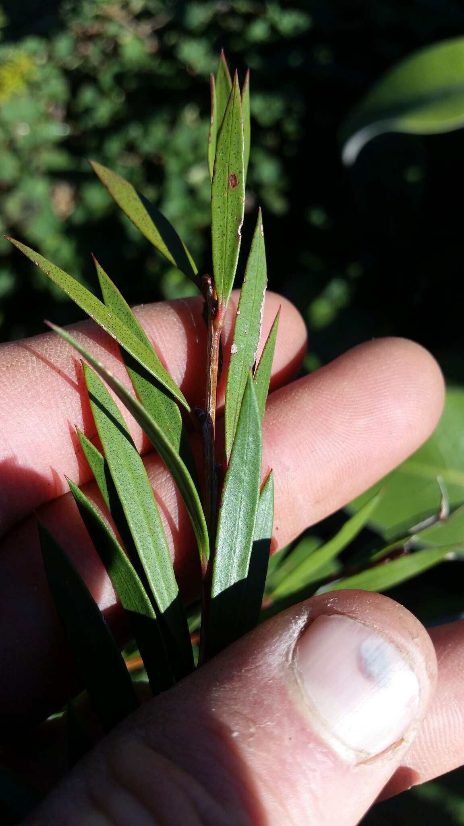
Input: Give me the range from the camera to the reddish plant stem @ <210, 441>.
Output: ~10.4 centimetres
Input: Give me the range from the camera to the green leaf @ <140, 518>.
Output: ~9.9 centimetres
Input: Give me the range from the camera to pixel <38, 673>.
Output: ~11.9 centimetres
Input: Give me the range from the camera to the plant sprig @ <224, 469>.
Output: ~10.5 centimetres
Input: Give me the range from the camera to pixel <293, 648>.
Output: ~9.7 centimetres
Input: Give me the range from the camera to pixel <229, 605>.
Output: ~9.9 centimetres
